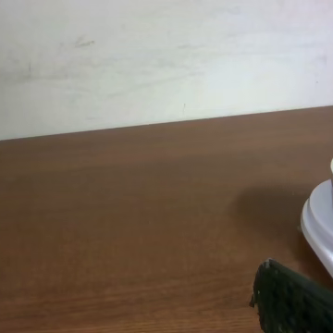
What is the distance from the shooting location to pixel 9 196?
1.366 ft

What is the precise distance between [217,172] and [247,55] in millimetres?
267

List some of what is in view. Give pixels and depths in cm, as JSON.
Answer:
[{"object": "white wall", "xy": [102, 65], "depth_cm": 55.9}]

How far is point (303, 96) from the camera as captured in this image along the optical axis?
2.159ft

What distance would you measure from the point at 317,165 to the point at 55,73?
0.470 m

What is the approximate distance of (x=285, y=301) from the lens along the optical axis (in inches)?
3.48

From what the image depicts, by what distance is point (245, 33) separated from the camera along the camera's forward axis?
577 mm

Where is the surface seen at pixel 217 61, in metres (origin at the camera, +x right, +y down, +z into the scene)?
(0.095, -0.200, 0.593)

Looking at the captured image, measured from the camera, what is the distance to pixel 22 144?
57.0 centimetres

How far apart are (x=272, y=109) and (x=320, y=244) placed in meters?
0.407

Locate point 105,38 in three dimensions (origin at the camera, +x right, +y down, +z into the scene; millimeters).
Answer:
(-112, -234, 538)

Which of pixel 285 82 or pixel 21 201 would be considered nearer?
pixel 21 201

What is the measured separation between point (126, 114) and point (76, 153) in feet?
0.468

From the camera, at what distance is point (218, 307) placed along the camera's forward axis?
0.894ft

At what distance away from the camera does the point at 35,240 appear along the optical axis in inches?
13.43

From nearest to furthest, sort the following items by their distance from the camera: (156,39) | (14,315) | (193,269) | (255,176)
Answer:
(14,315), (193,269), (255,176), (156,39)

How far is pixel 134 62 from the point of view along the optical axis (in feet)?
1.862

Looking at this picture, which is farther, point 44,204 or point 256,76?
point 256,76
